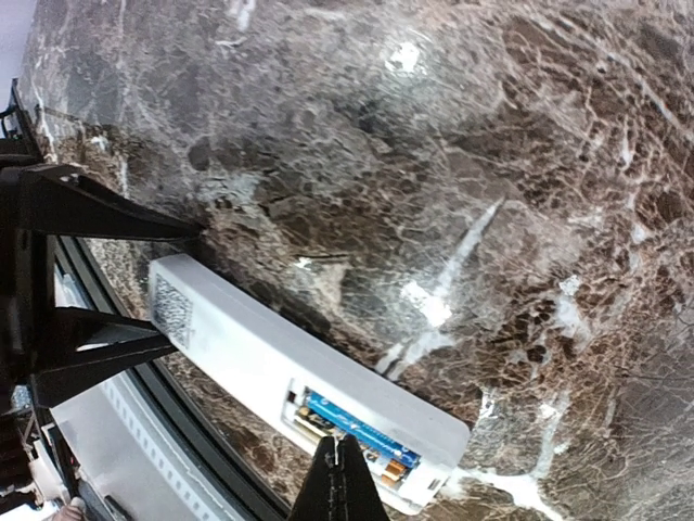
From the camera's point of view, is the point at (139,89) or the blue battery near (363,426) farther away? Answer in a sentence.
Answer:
Of the blue battery near (363,426) and the point at (139,89), the one farther from the camera is the point at (139,89).
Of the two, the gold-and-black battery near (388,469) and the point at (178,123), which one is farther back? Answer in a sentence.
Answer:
Of the two, the gold-and-black battery near (388,469) and the point at (178,123), the farther is the point at (178,123).
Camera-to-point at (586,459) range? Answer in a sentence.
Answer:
In camera coordinates, the point at (586,459) has a depth of 3.6 inches.
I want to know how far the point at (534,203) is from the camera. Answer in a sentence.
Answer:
The estimated depth of the point at (534,203) from the camera is 3.6 inches.
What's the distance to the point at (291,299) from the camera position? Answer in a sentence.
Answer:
The point at (291,299) sits 5.6 inches from the camera.
